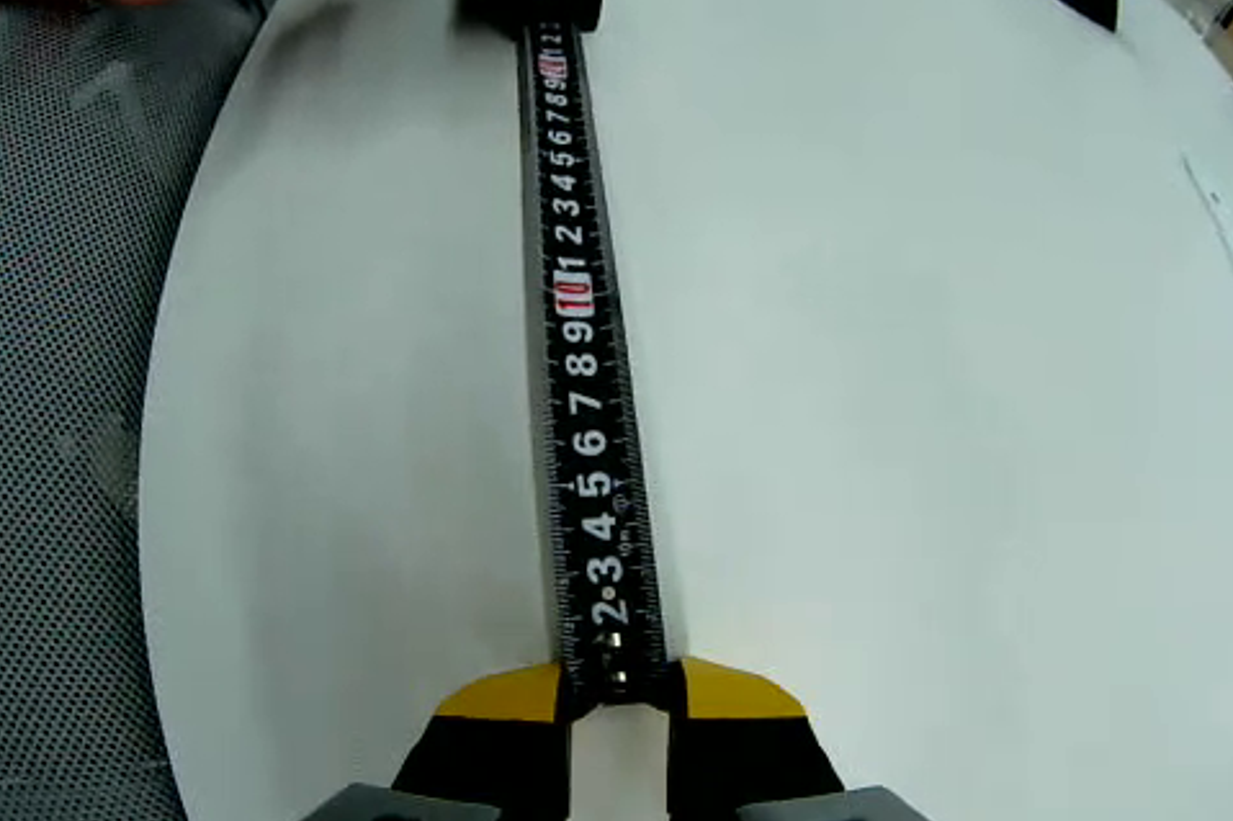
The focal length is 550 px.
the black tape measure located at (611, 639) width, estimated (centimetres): 2.0
